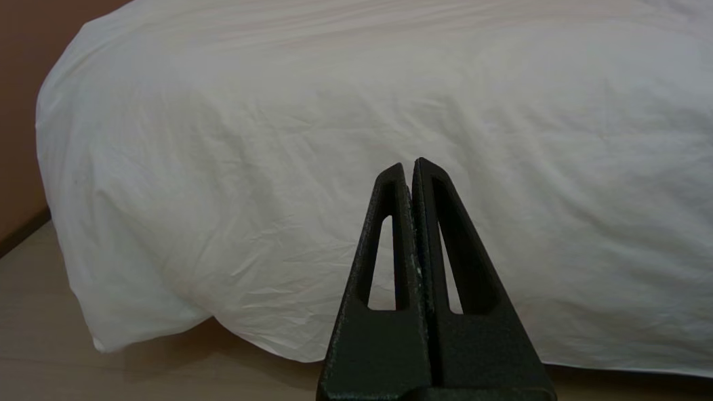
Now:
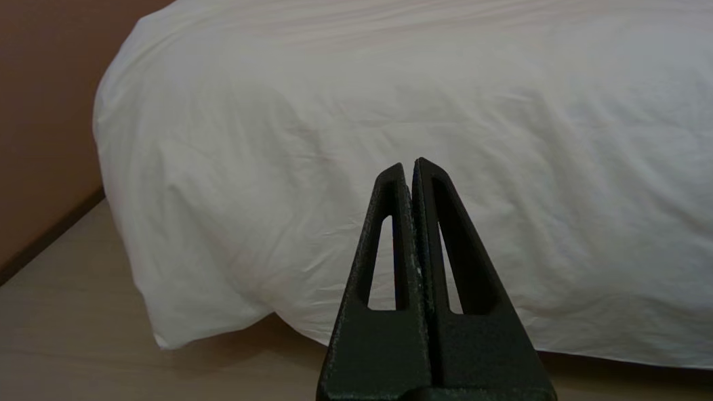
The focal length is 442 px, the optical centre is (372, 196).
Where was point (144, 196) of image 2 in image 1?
[76, 201]
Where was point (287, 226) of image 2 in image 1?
[213, 231]
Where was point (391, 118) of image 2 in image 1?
[312, 124]
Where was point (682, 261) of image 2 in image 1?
[594, 265]
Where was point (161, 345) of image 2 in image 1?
[99, 348]
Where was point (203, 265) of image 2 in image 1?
[136, 269]
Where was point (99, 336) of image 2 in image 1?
[54, 339]
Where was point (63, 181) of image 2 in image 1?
[29, 184]
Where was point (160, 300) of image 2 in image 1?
[94, 304]
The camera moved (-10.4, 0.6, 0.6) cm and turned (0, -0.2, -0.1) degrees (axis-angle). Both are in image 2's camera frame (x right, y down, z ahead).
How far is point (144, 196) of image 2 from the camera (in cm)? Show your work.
In image 1: (76, 201)
Lens distortion: small
Without the rotation = (76, 201) rotated by (0, 0.2, 0.1) degrees = (78, 200)
Shift in x = 78 − 144 = -66 px
Pixels from centre = 78 − 372 = -294 px
Depth = (focal length × move right − pixels from centre × move ahead) / shift = (442 × (-10.4) − (-294) × 0.6) / (-66) = (-4596.8 − (-176.4)) / (-66) = -4420.4 / (-66) = 67.0 cm
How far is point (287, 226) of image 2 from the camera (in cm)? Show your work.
In image 1: (213, 231)
Lens distortion: small
Without the rotation = (213, 231) rotated by (0, 0.2, 0.1) degrees = (215, 231)
Shift in x = 215 − 287 = -72 px
Pixels from centre = 215 − 372 = -157 px
Depth = (focal length × move right − pixels from centre × move ahead) / shift = (442 × (-10.4) − (-157) × 0.6) / (-72) = (-4596.8 − (-94.2)) / (-72) = -4502.6 / (-72) = 62.5 cm
